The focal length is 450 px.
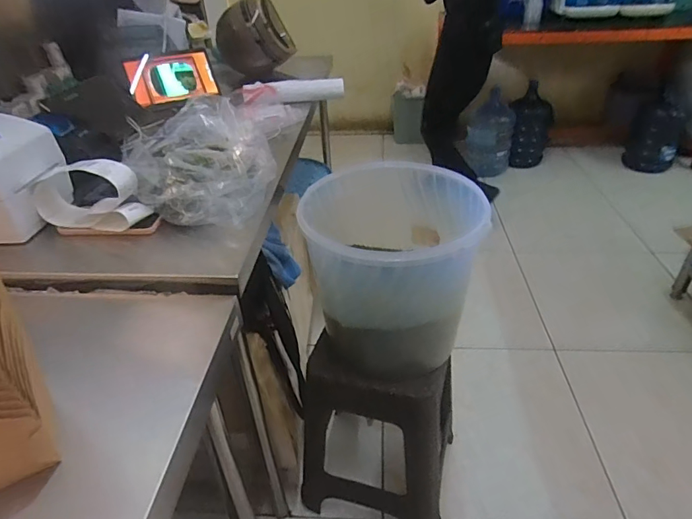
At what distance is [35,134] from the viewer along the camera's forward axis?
76.0cm

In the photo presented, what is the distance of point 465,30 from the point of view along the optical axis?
1.94 meters

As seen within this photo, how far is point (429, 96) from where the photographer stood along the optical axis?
2214 millimetres

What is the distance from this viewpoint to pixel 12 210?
709 mm

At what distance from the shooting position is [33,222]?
747mm

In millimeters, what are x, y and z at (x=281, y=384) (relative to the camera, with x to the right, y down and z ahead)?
(-144, 280, 1008)

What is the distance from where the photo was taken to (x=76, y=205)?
835 mm

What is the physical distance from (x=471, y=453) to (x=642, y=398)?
52.4 cm

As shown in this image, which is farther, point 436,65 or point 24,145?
point 436,65

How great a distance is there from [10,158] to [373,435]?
1120 millimetres

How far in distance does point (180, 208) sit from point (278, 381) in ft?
1.46

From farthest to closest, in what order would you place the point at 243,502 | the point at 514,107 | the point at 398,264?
the point at 514,107 > the point at 243,502 > the point at 398,264

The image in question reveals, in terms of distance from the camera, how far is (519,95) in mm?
2576

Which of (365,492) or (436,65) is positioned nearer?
(365,492)

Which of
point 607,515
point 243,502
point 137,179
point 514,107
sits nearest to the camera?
point 137,179

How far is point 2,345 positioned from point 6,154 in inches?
18.14

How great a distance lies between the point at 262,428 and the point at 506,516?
73.4 centimetres

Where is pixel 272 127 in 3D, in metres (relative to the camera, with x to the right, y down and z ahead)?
(-0.186, -0.333, 1.137)

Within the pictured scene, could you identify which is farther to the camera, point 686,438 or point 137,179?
point 686,438

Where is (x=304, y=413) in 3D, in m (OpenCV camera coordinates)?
(-0.096, 0.359, 1.051)

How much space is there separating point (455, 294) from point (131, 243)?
1.895 ft

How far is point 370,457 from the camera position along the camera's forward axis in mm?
1333

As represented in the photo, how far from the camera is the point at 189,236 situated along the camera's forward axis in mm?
793
